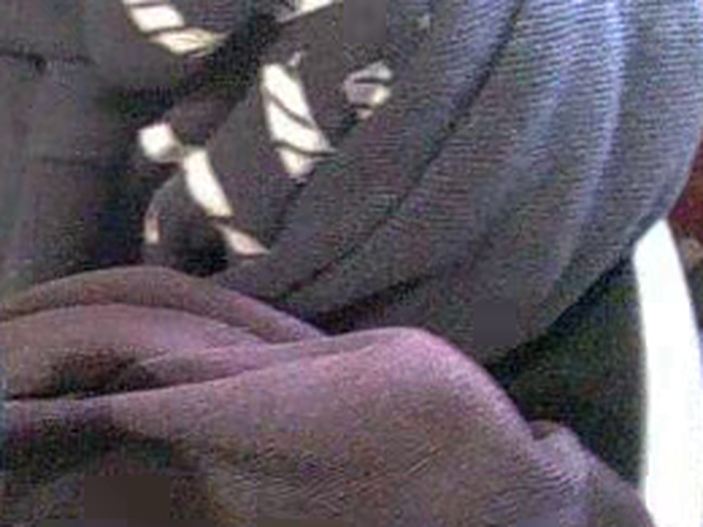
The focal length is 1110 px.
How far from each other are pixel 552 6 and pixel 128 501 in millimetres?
84

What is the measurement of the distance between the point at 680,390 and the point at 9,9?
12.1 cm

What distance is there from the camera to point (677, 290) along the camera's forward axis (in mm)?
185

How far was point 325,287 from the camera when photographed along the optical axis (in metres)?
0.163

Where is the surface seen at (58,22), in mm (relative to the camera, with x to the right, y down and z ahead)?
(-45, -37, 166)

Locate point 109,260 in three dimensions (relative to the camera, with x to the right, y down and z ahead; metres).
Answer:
(-0.041, 0.000, 0.183)

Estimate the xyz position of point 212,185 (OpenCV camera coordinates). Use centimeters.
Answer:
(-2.1, -1.2, 16.2)

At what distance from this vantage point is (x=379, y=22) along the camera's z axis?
0.138m

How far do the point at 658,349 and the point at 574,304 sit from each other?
16 millimetres

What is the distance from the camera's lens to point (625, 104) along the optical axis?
0.166 meters

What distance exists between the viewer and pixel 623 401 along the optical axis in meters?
0.177

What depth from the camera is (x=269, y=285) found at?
164 millimetres

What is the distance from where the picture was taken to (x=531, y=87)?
149mm

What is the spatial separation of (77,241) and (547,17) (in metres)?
0.083

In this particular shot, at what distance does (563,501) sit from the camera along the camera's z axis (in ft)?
0.430

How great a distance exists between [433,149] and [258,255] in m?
0.033

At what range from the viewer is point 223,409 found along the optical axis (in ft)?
0.414
